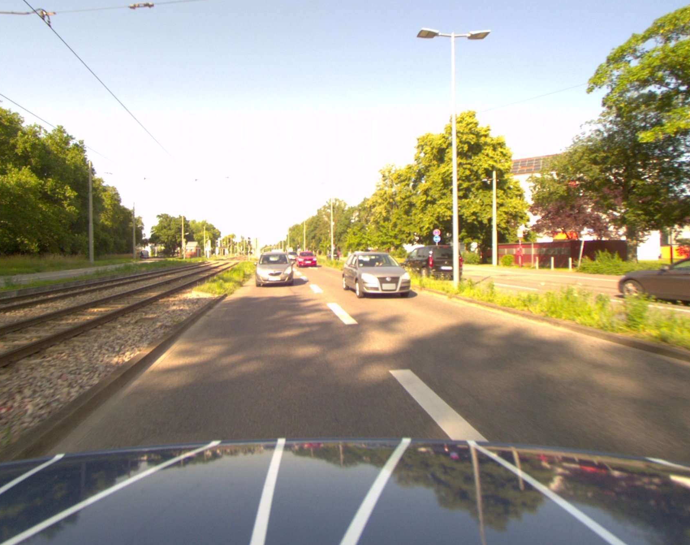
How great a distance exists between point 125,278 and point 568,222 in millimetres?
46265

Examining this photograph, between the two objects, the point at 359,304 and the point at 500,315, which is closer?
the point at 500,315

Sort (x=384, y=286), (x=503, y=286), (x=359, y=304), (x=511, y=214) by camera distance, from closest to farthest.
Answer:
1. (x=359, y=304)
2. (x=384, y=286)
3. (x=503, y=286)
4. (x=511, y=214)

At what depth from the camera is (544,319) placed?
8.58 metres

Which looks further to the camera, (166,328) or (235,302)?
(235,302)

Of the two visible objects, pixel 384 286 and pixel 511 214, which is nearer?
pixel 384 286

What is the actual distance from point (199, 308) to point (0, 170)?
47.5m

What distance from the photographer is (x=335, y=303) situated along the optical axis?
1185 cm

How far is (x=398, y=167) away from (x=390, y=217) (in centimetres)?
954

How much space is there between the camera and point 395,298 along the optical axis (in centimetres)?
1334

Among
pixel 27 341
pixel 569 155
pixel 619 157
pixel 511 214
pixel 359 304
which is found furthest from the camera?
pixel 511 214

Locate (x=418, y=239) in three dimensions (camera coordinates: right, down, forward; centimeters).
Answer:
(1080, -523, 6066)

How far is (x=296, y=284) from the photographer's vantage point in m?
19.4

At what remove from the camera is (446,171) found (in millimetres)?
40937

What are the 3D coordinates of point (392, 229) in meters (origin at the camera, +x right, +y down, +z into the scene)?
(7.68, -7.62, 66.85)

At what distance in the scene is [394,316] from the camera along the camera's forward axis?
31.9ft

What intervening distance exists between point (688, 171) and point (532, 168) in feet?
165

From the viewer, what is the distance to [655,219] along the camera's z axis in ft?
80.4

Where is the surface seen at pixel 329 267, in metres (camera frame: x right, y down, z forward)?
(-1.78, -0.55, 35.91)

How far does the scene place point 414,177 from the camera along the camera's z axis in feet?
188

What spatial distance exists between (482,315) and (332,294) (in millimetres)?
5713

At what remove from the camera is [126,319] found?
7.92m

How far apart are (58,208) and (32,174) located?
20.4 feet
